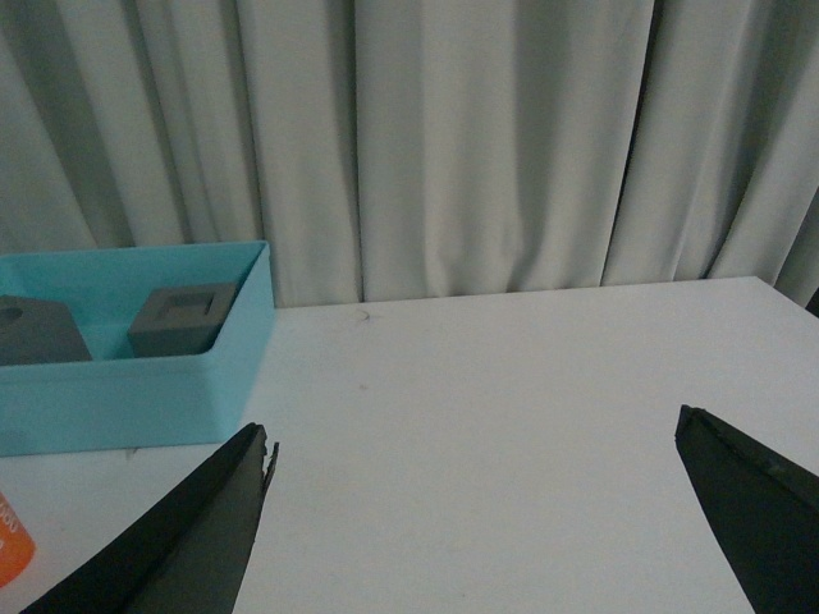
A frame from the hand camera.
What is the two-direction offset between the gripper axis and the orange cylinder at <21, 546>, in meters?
left: 0.28 meters, down: 0.25 meters
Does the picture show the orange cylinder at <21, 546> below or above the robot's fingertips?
below
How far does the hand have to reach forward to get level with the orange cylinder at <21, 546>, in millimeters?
148 millimeters
